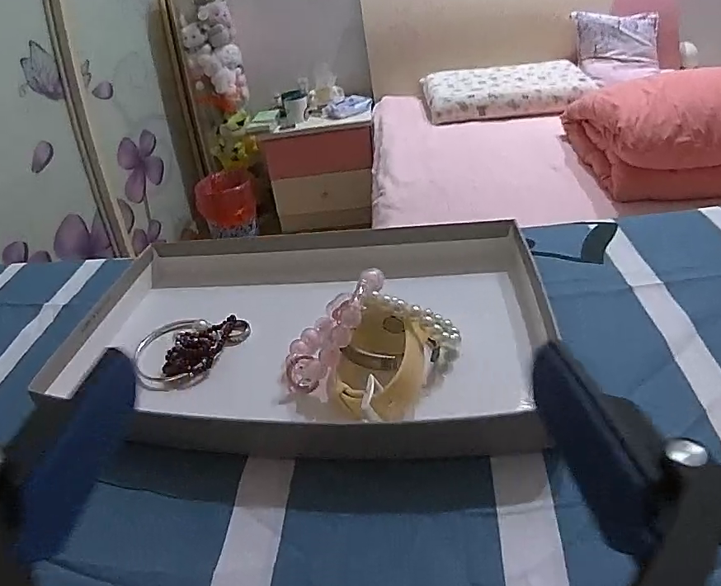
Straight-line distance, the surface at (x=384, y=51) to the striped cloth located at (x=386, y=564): 2.1m.
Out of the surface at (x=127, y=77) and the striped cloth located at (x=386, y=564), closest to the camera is the striped cloth located at (x=386, y=564).
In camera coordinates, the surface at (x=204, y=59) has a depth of 1.9m.
